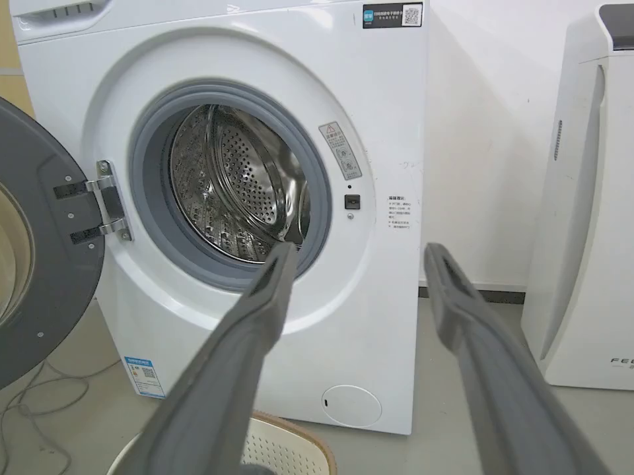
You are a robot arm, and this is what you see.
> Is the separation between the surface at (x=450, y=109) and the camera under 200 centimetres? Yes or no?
yes
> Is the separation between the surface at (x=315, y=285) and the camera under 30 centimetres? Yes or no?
no
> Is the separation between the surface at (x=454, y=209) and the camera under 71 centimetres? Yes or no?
no
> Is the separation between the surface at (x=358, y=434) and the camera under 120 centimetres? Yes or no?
yes
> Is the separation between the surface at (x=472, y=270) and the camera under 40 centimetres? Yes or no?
no
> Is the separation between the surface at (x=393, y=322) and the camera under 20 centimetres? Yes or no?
no
